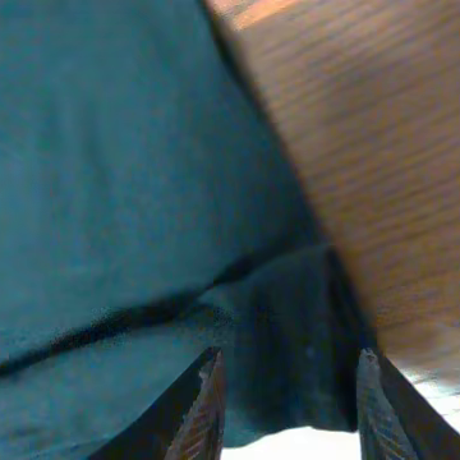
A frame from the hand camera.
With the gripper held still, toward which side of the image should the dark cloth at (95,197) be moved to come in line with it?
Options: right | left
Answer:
right
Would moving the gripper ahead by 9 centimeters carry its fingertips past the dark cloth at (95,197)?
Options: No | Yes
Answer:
Yes
